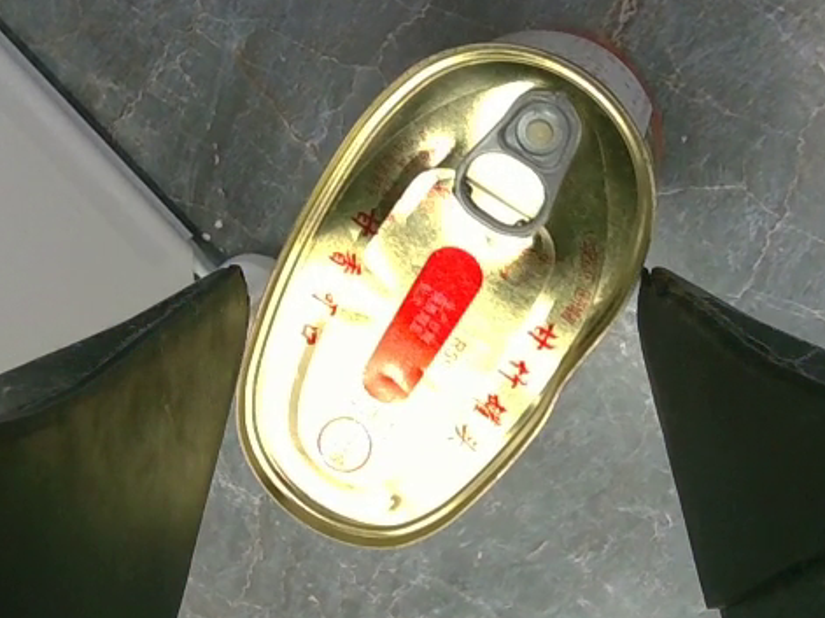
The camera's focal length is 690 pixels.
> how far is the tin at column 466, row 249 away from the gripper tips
0.011 metres.
